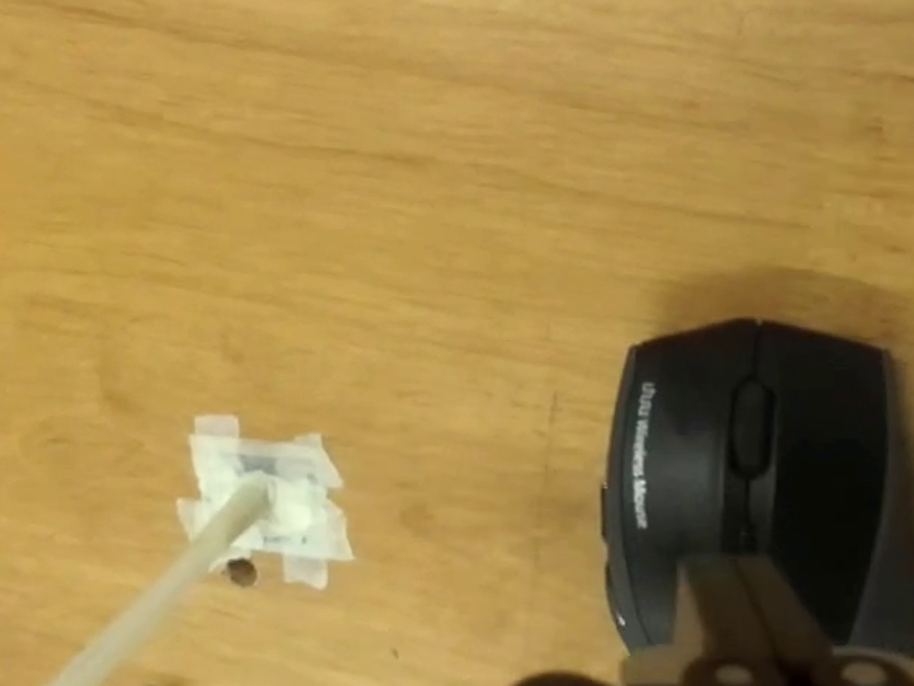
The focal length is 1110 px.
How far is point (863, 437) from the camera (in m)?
0.229
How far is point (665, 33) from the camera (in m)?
0.224
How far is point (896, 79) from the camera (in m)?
0.216
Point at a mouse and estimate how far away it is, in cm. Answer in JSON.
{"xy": [757, 451], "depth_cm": 22.8}
